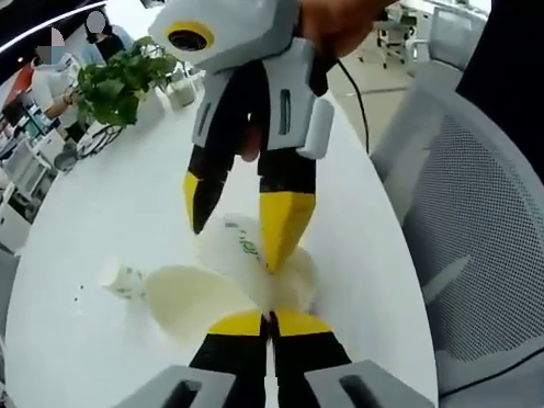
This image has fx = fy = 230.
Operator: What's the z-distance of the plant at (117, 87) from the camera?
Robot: about 468 millimetres
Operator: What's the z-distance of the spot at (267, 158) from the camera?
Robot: about 125 millimetres
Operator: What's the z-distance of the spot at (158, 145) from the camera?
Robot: about 570 millimetres
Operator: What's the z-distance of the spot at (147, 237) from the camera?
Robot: about 386 millimetres
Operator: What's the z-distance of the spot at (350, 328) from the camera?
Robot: about 237 millimetres
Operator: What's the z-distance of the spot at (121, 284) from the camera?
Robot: about 251 millimetres
